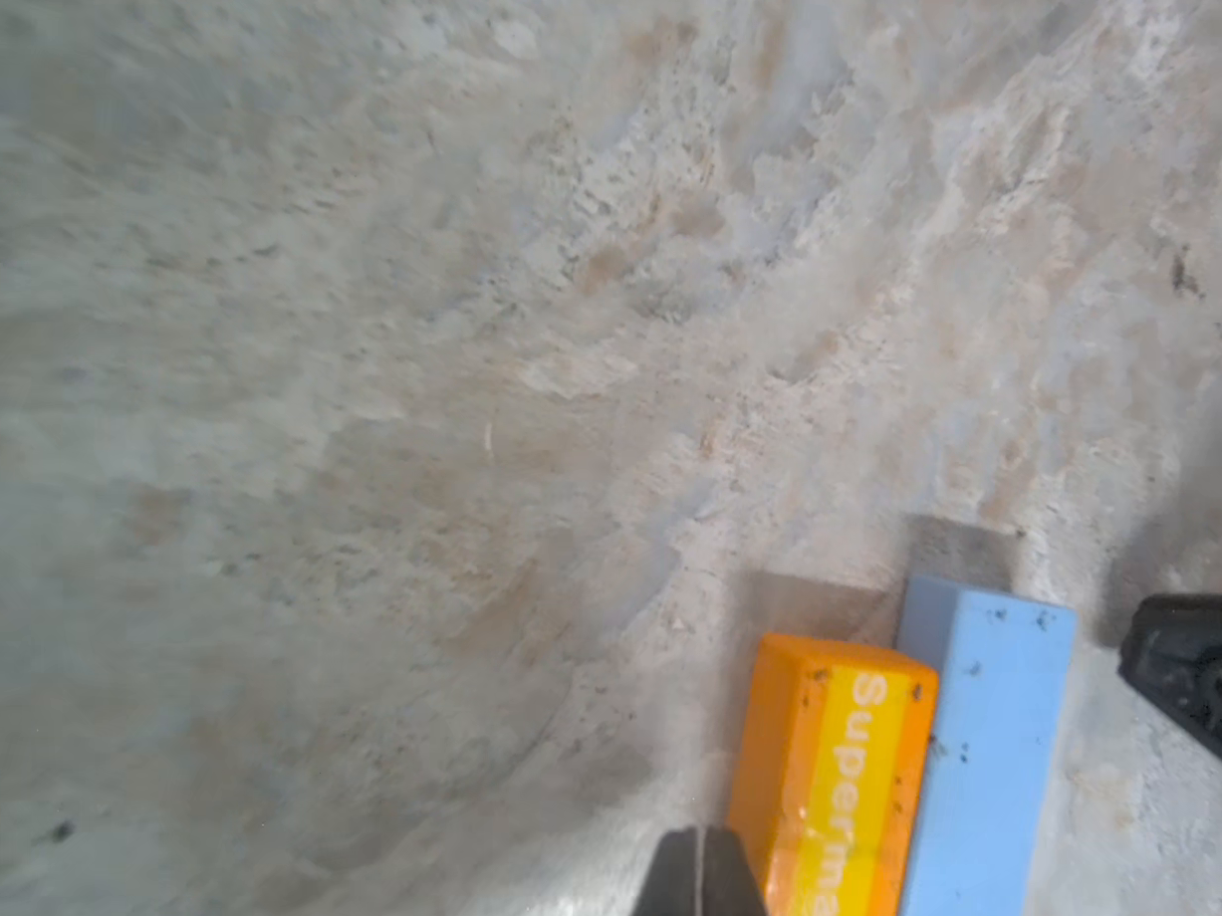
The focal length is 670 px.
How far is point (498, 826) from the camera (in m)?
0.101
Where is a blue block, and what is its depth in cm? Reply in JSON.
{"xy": [994, 643], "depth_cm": 11.7}
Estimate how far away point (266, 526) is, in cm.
8.8
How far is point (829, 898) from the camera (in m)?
0.107
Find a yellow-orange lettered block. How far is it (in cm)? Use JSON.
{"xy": [842, 701], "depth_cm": 10.6}
